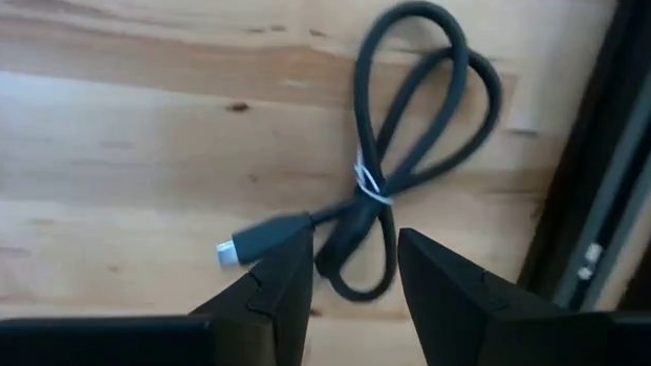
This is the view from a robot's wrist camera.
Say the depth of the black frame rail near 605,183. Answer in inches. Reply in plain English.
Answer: In this image, the depth of the black frame rail near 605,183 is roughly 4.8 inches.
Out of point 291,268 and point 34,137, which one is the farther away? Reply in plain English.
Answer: Of point 291,268 and point 34,137, the camera is farther from point 34,137.
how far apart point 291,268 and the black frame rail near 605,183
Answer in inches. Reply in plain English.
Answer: Between point 291,268 and the black frame rail near 605,183, the distance is 4.7 inches.
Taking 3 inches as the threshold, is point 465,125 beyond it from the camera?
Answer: yes
